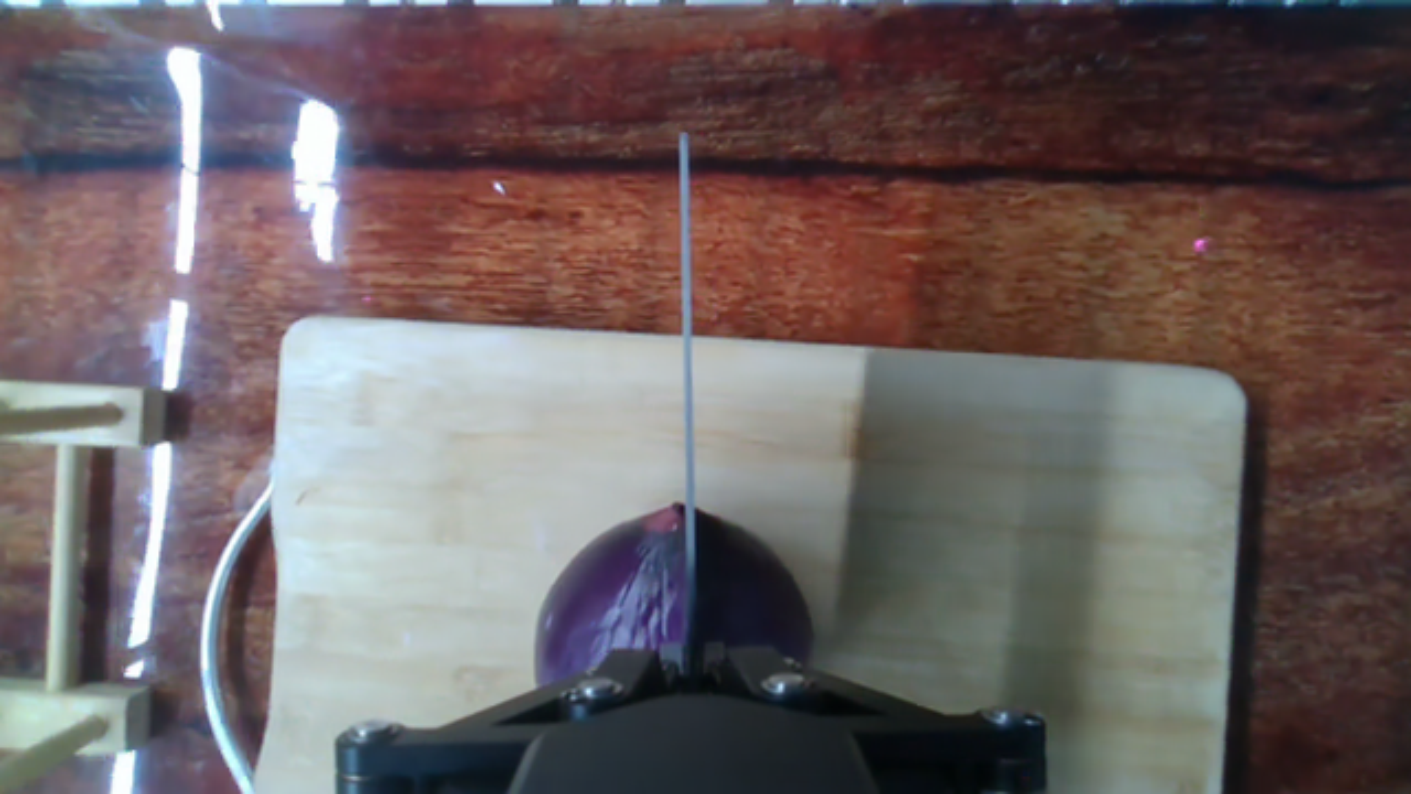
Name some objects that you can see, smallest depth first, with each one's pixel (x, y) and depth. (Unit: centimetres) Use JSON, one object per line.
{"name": "wooden cutting board", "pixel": [960, 532], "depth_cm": 34.3}
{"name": "wooden rack", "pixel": [58, 717], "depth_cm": 36.1}

